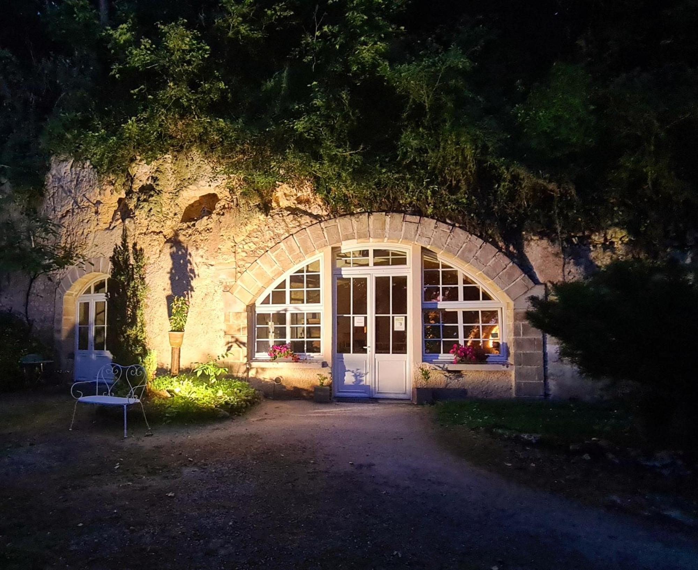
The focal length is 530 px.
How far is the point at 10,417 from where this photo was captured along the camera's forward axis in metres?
6.95

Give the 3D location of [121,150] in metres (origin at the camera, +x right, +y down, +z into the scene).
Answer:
(-3.52, -2.09, 8.22)

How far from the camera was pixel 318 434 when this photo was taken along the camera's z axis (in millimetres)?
5801

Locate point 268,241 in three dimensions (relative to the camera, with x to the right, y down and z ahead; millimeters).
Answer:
(-1224, -666, 8062)

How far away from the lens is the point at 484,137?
7324 millimetres

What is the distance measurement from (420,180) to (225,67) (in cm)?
410

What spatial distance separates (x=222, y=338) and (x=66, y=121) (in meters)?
4.59

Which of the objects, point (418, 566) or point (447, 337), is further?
point (447, 337)

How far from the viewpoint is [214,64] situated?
8.68m

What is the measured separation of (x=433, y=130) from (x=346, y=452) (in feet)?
15.7

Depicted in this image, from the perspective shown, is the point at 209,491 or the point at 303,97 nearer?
the point at 209,491

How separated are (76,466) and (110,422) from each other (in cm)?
168

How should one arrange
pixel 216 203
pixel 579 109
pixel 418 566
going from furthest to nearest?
1. pixel 216 203
2. pixel 579 109
3. pixel 418 566

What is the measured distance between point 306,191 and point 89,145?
3563 millimetres

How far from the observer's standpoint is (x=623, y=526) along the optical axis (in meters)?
3.56

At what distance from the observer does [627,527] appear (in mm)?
3537

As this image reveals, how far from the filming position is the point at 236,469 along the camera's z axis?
4.63 metres

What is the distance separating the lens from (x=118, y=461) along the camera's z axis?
194 inches

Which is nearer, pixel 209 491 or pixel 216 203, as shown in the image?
pixel 209 491

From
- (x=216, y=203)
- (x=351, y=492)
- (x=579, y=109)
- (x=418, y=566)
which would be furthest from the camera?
(x=216, y=203)

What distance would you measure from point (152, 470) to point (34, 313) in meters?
6.88

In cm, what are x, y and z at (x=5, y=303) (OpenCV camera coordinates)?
(-659, 36, 1020)

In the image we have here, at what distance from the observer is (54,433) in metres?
6.02
